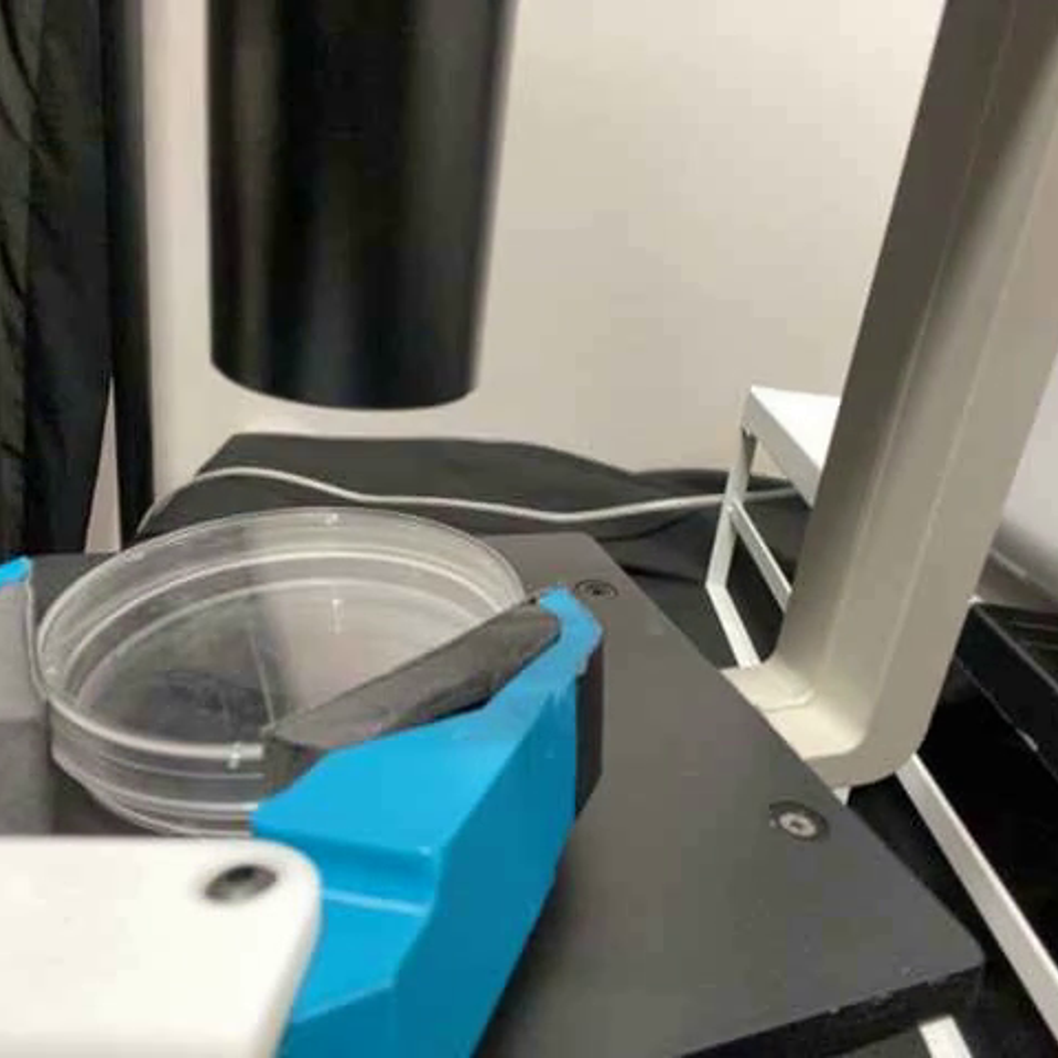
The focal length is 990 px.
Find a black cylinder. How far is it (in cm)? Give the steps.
Pixel: (351, 109)
Edges: (212, 203), (490, 203)
Span in pixels = 490 - 212 = 278 px
Real span ≈ 3.9 cm
Depth = focal length · real span / span in pixels = 990 · 3.9 / 278 = 13.9 cm
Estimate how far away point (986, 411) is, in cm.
19.7
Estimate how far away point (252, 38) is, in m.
0.128
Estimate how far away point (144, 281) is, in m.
0.689
